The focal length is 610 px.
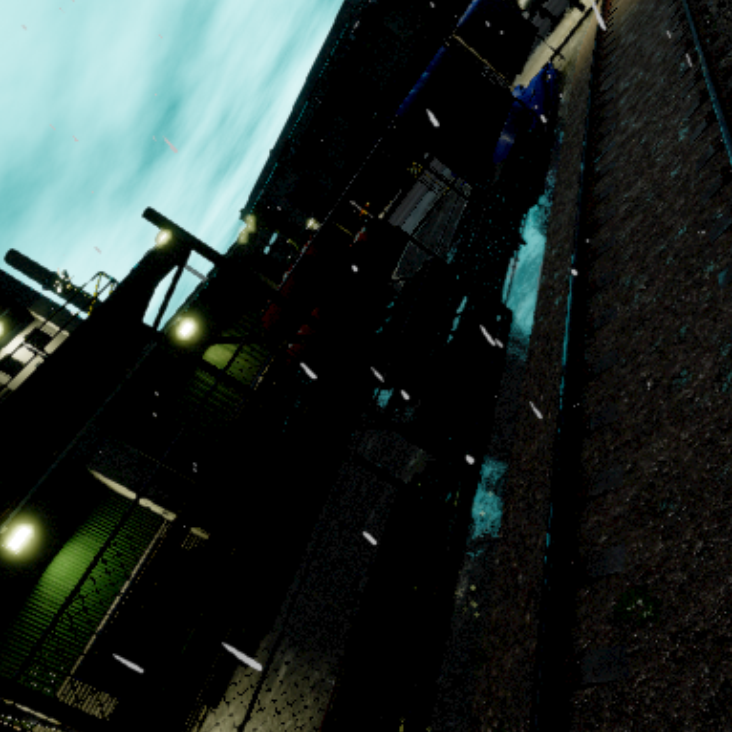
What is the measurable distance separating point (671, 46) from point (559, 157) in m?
3.13

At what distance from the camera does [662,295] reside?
18.7ft

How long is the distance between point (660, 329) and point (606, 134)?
6.02 meters

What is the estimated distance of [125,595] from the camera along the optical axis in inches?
493

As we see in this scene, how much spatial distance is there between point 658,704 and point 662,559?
3.00ft

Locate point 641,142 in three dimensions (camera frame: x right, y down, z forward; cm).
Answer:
(390, -310, 857)

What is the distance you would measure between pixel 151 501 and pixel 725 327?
12081mm

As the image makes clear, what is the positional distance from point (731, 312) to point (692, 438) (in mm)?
1159

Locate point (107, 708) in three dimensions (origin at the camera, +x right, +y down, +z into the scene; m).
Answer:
(-4.72, 6.36, 11.23)

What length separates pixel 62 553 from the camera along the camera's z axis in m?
12.3

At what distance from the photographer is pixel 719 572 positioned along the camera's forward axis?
3.36m

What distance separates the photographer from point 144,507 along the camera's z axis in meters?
13.6

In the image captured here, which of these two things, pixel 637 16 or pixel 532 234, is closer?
pixel 532 234

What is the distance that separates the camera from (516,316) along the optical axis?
9.38m

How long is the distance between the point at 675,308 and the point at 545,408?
5.57 ft

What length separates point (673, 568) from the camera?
12.0 feet

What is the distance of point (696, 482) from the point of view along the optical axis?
3.92 m

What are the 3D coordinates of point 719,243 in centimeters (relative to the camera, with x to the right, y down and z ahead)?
(317, -107, 534)

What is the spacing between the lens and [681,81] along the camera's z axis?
337 inches
